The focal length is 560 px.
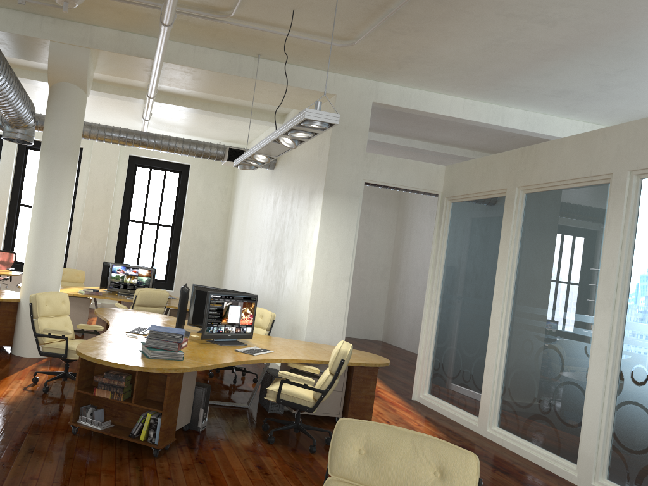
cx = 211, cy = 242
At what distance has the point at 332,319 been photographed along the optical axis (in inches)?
309

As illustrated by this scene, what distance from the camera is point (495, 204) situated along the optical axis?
705cm

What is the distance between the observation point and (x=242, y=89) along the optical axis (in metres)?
8.21

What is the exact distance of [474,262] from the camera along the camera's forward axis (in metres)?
7.30

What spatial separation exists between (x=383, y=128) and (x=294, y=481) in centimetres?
766

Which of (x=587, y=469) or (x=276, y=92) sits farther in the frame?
(x=276, y=92)

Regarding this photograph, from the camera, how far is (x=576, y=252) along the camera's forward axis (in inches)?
224

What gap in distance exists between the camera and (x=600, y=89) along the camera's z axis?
7.17 meters

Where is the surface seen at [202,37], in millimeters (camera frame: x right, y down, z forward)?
(-125, -2649, 7240)

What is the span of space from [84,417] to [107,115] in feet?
28.9

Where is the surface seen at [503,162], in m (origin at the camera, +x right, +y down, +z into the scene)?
(3.57, -0.98, 6.88)

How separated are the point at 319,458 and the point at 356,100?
501cm

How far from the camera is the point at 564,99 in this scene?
25.2ft

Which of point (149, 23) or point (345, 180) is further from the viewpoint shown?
point (345, 180)

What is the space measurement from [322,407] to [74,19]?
565 cm

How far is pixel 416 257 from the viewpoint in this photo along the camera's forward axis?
14172mm

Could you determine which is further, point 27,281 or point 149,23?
point 27,281

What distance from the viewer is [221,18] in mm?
6442

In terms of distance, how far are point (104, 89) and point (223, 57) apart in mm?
3154

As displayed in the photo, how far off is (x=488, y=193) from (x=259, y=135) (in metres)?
6.01

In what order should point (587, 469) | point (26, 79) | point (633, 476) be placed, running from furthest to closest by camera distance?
point (26, 79)
point (587, 469)
point (633, 476)

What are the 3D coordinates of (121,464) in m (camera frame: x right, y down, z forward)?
(-0.68, 1.68, 4.26)

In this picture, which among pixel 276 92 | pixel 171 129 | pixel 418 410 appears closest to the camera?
pixel 418 410
